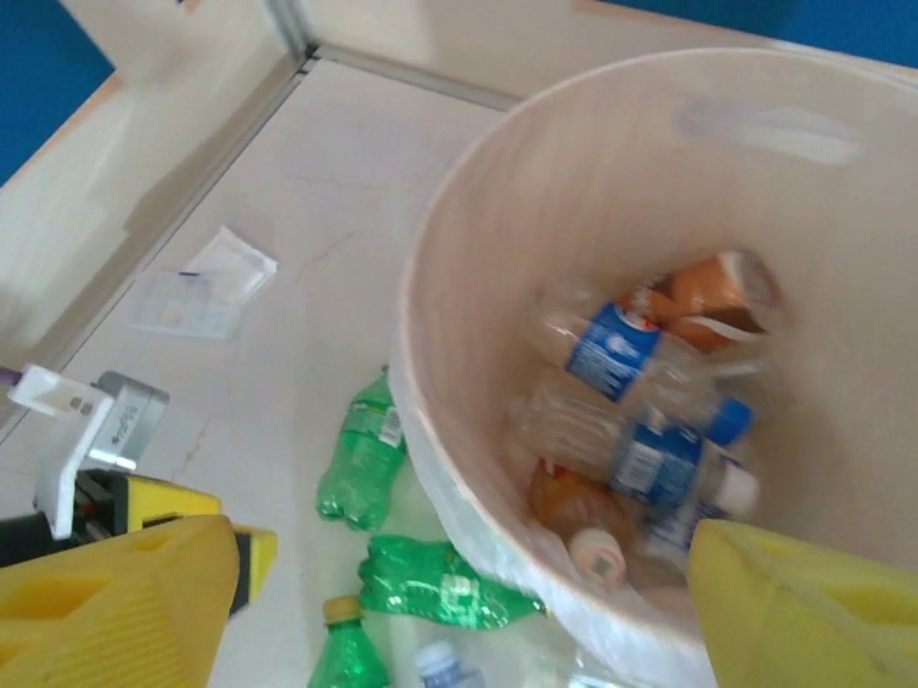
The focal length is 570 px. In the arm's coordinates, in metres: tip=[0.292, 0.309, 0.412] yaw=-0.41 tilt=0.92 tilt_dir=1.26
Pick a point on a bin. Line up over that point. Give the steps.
Bin: at (432, 287)
Going straight down, the gripper lands at: (504, 579)
Error right in the image ≈ -0.029 m
Error up in the image ≈ 0.122 m
Image right, in the arm's axes = (cos(yaw), sin(yaw)) = (cos(-0.41), sin(-0.41)) = (0.917, -0.399)
Image up, in the arm's axes = (-sin(yaw), cos(yaw)) = (0.399, 0.917)
Move = error right * image right + error up * image up = -0.029 * (0.917, -0.399) + 0.122 * (0.399, 0.917) = (0.022, 0.123) m
Target = tip + move = (0.292, 0.309) + (0.022, 0.123) = (0.314, 0.432) m
Length of the move = sqrt(0.022^2 + 0.123^2) = 0.125 m
Lined up to begin with (within 0.02 m)? 0.125 >= 0.02, so no
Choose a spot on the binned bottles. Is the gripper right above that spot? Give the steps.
Binned bottles: at (631, 359)
Going straight down, the gripper lands at: (504, 579)
Error right in the image ≈ 0.075 m
Error up in the image ≈ 0.129 m
Image right, in the arm's axes = (cos(yaw), sin(yaw)) = (cos(-0.41), sin(-0.41)) = (0.917, -0.399)
Image up, in the arm's axes = (-sin(yaw), cos(yaw)) = (0.399, 0.917)
Move = error right * image right + error up * image up = 0.075 * (0.917, -0.399) + 0.129 * (0.399, 0.917) = (0.120, 0.088) m
Target = tip + move = (0.292, 0.309) + (0.120, 0.088) = (0.412, 0.397) m
Length of the move = sqrt(0.120^2 + 0.088^2) = 0.149 m
Lined up (within 0.02 m)? 0.149 >= 0.02, so no
